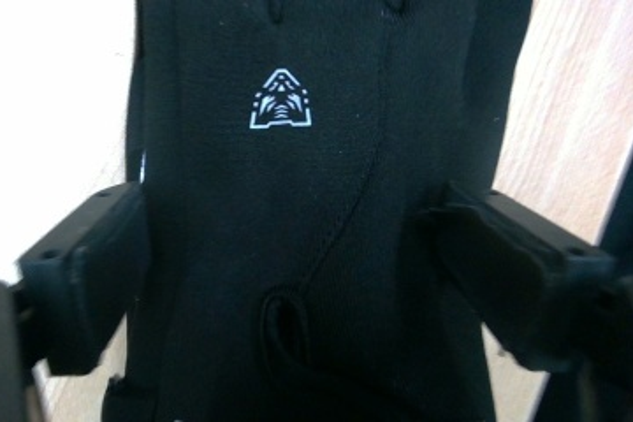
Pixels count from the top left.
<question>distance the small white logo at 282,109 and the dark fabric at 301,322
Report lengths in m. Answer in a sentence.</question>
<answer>The distance separating the small white logo at 282,109 and the dark fabric at 301,322 is roughly 0.051 m.</answer>
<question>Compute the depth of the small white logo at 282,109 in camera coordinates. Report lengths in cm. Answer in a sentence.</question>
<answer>The small white logo at 282,109 sits 8.9 cm from the camera.</answer>
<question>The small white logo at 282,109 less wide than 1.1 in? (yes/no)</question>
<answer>yes</answer>
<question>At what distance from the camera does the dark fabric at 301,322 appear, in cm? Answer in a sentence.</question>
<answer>The camera is separated from the dark fabric at 301,322 by 9.2 cm.</answer>
